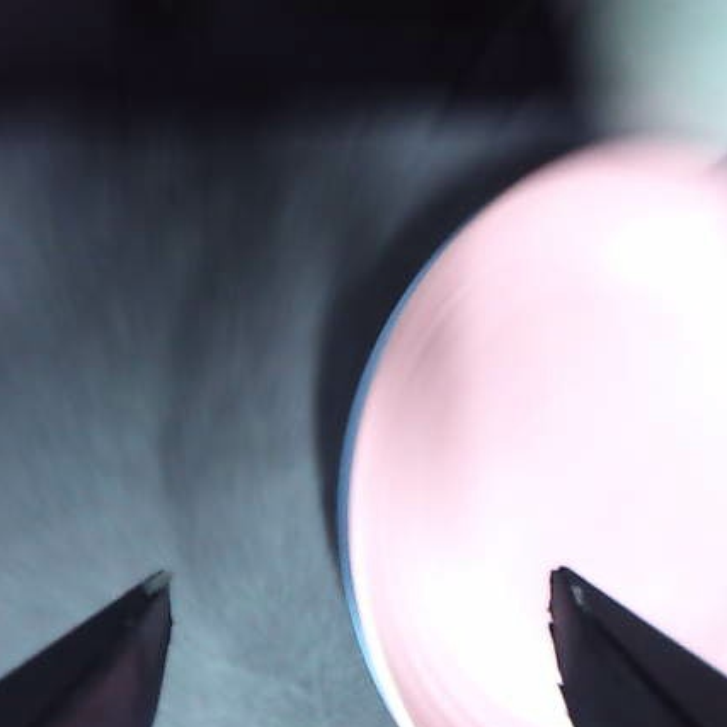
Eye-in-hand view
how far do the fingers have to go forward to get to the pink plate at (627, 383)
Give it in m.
It's 0.132 metres.
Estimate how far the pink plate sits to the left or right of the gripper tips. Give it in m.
Approximately 0.085 metres right.
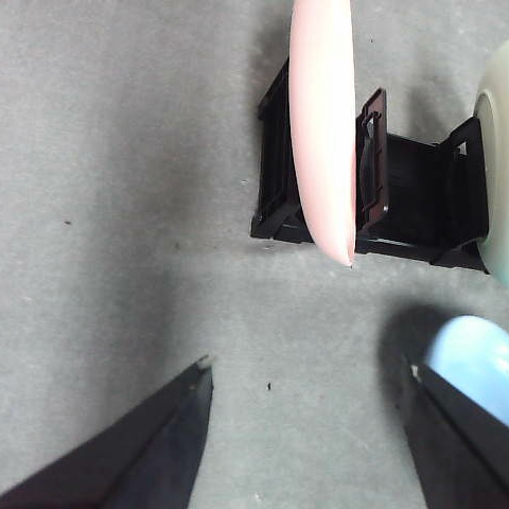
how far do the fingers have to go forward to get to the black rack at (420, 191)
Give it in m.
It's 0.343 metres.
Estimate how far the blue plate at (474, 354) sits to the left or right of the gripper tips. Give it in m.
Approximately 0.138 metres right.
